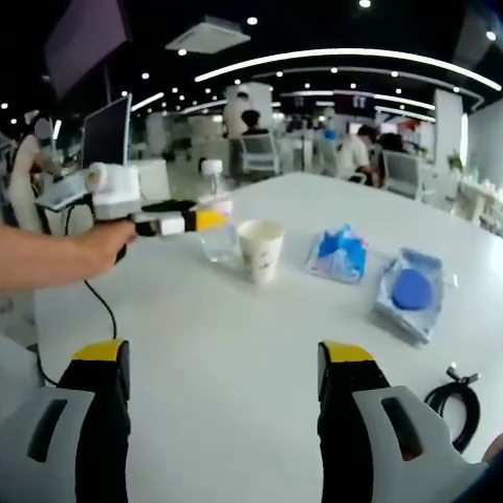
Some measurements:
[request] In a horizontally mirrored copy of this shot, the paper cup at [262, 245] sits on which side of the blue disc at [409, 282], left or right?
A: left
B: right
[reply] B
[request] Which way would you flick the blue disc at [409, 282], left or right from the camera's view, to shrink its gap to the paper cup at [262, 245]?
A: left
B: right
[reply] A
